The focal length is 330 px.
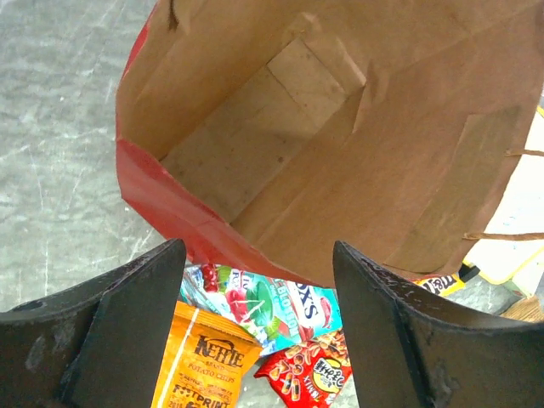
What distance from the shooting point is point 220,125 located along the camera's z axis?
16.03 inches

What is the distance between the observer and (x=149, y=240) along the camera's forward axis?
1.240 ft

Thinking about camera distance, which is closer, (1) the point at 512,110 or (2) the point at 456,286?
(1) the point at 512,110

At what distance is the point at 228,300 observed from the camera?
375mm

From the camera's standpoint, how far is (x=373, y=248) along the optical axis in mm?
252

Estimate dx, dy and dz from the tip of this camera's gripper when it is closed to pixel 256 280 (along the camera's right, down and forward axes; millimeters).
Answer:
(-18, 67, 234)

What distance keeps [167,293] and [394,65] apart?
365mm

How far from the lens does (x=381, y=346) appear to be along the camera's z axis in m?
0.07

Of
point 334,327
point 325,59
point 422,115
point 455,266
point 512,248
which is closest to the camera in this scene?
point 455,266

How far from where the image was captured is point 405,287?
96mm

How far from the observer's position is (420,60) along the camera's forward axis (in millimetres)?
341

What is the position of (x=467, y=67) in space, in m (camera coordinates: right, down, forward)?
(0.173, -0.122, 0.290)

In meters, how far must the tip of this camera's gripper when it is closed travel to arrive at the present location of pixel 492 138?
0.20

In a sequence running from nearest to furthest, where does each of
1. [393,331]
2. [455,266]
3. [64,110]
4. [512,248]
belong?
[393,331]
[455,266]
[64,110]
[512,248]

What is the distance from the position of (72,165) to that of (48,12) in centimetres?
16.9

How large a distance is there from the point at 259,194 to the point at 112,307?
0.34 metres

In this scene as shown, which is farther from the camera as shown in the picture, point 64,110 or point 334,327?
point 334,327

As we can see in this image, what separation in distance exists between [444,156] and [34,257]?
0.41 meters

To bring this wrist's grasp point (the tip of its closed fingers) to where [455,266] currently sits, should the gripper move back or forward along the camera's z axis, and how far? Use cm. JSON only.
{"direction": "forward", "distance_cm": 5.0}

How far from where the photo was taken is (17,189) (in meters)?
0.34

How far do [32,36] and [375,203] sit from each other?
0.39 meters

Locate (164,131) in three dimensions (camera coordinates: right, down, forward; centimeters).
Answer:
(-10.3, -7.2, 32.0)

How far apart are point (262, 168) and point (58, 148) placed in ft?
0.75

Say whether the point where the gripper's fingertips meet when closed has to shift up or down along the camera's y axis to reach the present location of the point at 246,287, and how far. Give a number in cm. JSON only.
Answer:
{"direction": "down", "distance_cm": 7.4}

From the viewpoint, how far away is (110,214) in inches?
14.39

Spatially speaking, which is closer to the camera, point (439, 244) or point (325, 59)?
point (439, 244)

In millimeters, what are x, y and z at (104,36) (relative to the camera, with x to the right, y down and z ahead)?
(-189, -193, 375)
